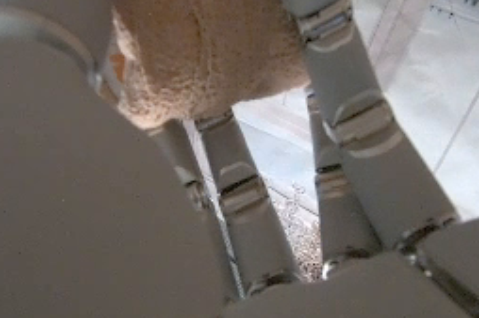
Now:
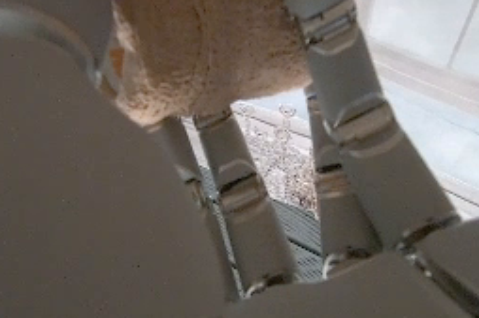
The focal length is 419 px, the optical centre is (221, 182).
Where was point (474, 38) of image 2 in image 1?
[447, 168]
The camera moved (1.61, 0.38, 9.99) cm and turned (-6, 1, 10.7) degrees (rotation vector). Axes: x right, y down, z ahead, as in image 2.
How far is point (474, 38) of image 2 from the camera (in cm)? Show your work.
Same point in image 1: (447, 168)
Lens distortion: small, but non-square pixels can throw off triangulation
Estimated depth ≈ 33.2 cm
